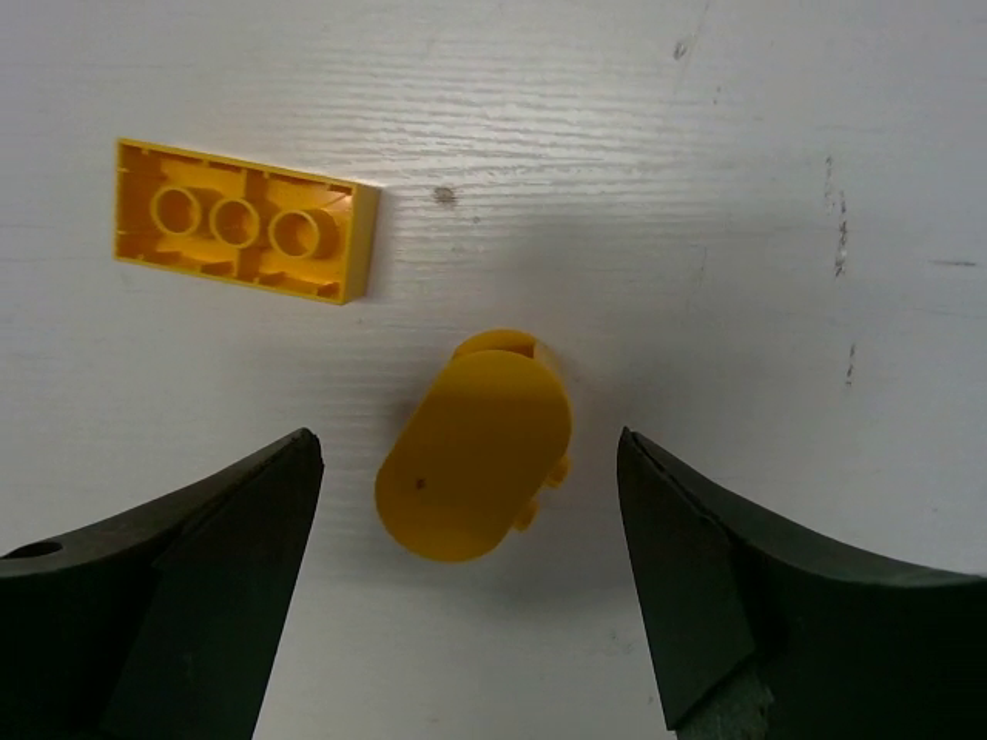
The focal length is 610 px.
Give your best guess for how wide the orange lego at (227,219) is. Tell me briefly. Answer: 3.1 centimeters wide.
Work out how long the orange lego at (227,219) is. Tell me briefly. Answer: Probably 6.6 centimeters.
